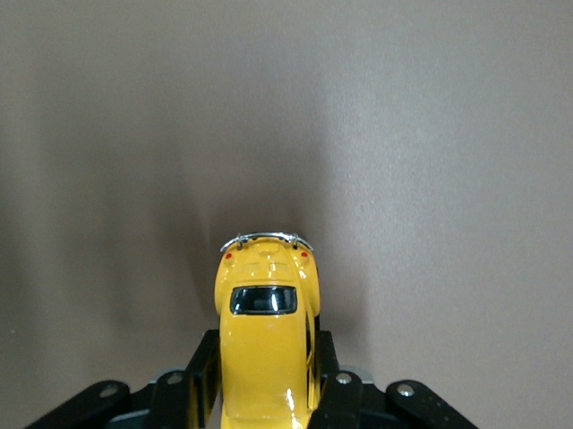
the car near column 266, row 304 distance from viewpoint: 5 in
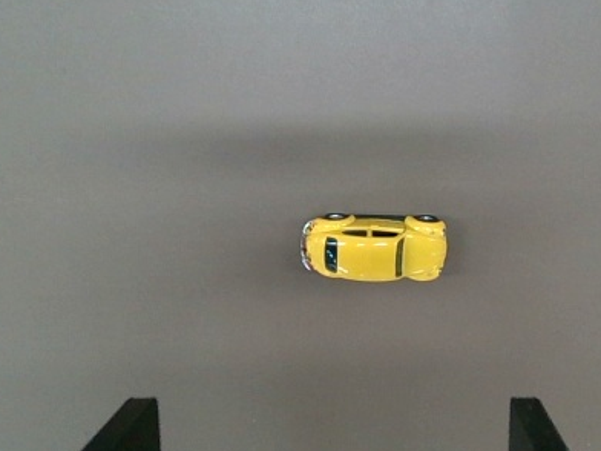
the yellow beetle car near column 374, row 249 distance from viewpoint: 17 in
